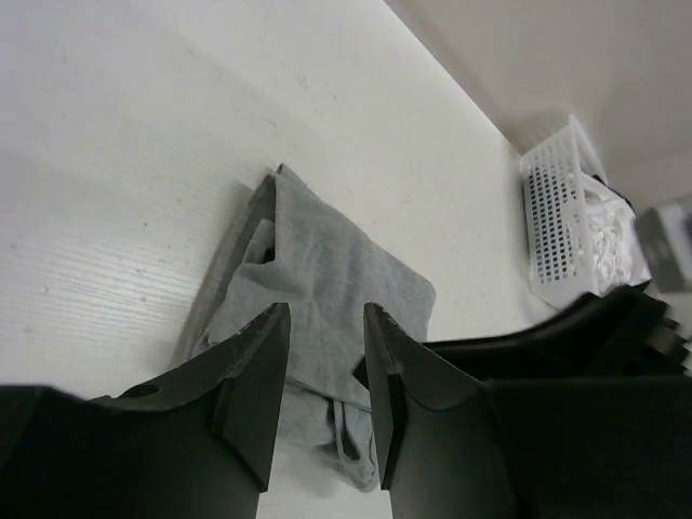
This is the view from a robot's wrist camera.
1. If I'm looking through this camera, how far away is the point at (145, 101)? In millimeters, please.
267 millimetres
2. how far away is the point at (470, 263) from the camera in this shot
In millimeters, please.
558 millimetres
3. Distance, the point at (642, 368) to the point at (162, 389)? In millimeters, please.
163 millimetres
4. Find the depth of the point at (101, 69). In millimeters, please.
250 millimetres
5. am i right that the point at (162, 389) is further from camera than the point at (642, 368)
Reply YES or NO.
NO
